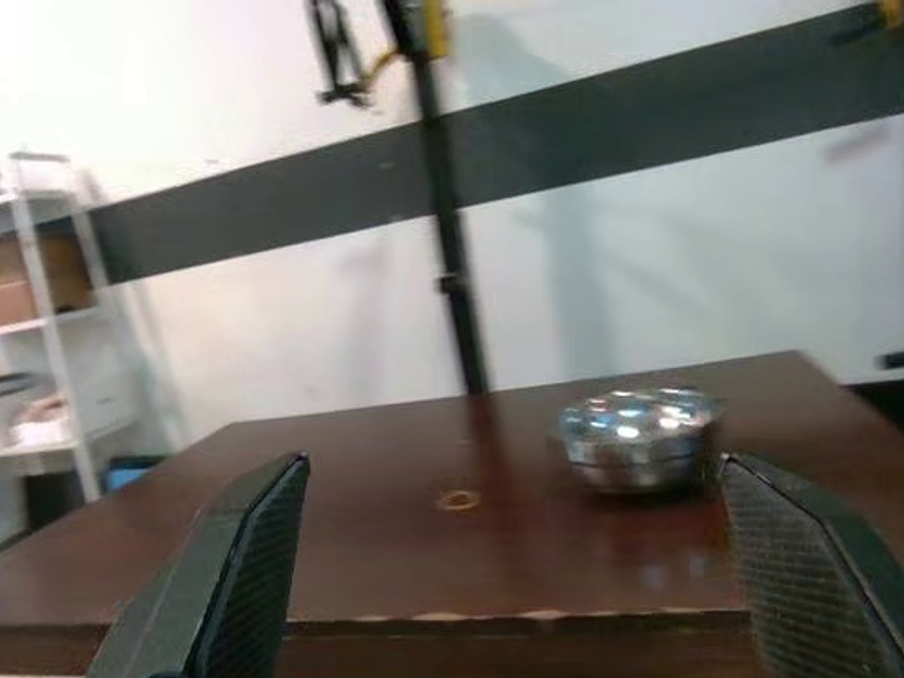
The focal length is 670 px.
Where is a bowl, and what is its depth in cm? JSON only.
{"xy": [637, 436], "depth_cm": 56.0}
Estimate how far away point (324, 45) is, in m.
1.035
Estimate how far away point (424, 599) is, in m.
0.491
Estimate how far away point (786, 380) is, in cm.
81.1
